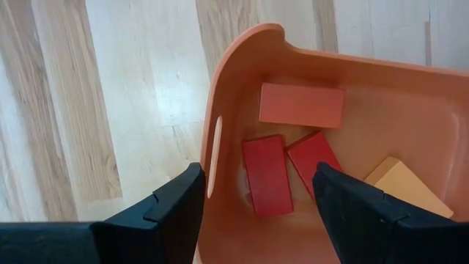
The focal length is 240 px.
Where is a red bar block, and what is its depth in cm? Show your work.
Location: (262, 149)
Opposite edges: (262, 138), (273, 215)
Apparent span = sqrt((273 - 262)**2 + (215 - 138)**2) = 78 px
Physical span ~ 6.4 cm
Distance = focal length * physical span / apparent span = 240 * 6.4 / 78 = 19.7 cm
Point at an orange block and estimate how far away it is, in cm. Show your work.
Location: (303, 105)
Opposite edges: (260, 101), (342, 109)
Apparent span = sqrt((342 - 260)**2 + (109 - 101)**2) = 82 px
Physical span ~ 6.3 cm
Distance = focal length * physical span / apparent span = 240 * 6.3 / 82 = 18.4 cm
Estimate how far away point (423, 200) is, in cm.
18.5
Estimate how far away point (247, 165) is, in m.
0.188
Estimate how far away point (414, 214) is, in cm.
6.1
